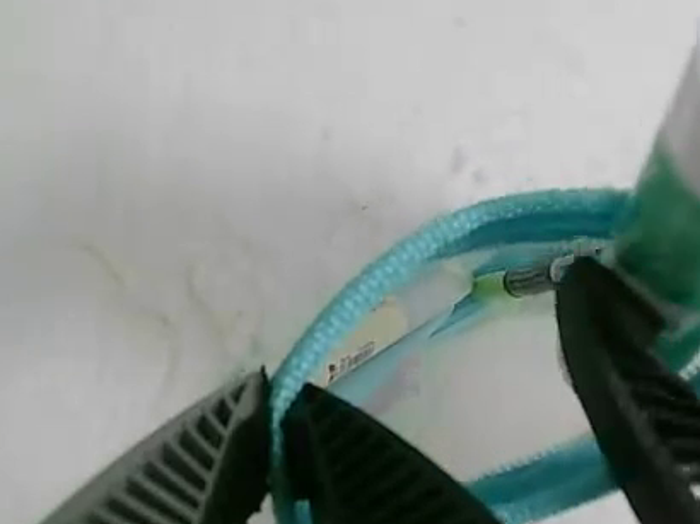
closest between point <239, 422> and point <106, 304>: point <239, 422>
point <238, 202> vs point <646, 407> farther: point <238, 202>
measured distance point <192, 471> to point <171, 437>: 0.009 metres
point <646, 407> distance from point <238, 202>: 0.236 metres
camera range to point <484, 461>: 0.300 metres
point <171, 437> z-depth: 0.111 metres
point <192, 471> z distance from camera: 0.104 metres
